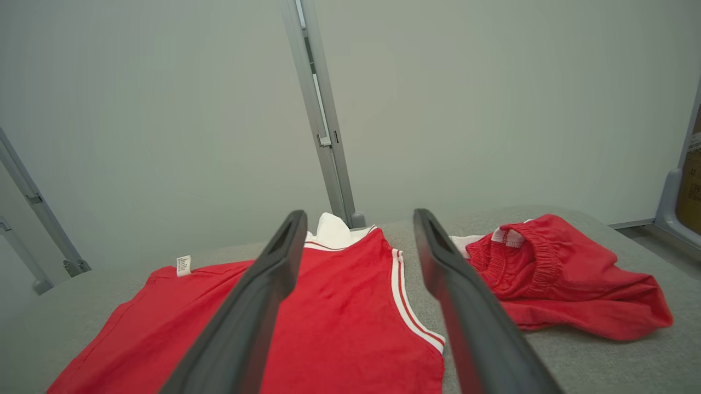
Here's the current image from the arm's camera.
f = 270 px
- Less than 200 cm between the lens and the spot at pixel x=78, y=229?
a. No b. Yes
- b
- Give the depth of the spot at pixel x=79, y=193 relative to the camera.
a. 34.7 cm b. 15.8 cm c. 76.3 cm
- c
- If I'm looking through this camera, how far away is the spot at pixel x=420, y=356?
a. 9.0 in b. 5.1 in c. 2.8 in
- a
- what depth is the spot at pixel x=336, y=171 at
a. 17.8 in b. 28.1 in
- b
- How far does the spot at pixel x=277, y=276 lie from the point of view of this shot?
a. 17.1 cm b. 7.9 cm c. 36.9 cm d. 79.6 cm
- b
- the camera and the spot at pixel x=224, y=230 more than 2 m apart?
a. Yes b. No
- b
